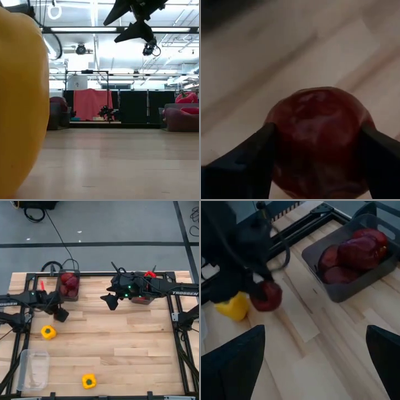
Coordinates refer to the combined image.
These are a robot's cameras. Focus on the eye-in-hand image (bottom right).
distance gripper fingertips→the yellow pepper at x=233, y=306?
Roughly 364 millimeters
